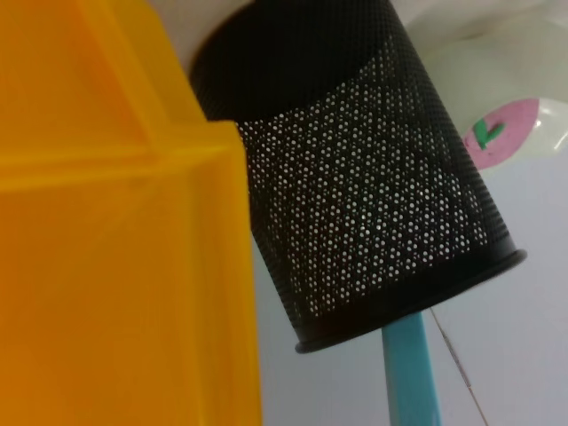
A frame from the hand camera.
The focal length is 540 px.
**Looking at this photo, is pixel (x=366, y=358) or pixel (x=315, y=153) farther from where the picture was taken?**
Pixel (x=366, y=358)

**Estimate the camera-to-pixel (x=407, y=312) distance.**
14.9 cm

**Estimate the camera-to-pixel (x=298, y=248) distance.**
16.8 cm

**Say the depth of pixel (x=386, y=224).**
15.5 cm

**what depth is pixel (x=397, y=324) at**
15.2 cm

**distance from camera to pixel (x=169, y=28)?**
16.7 cm

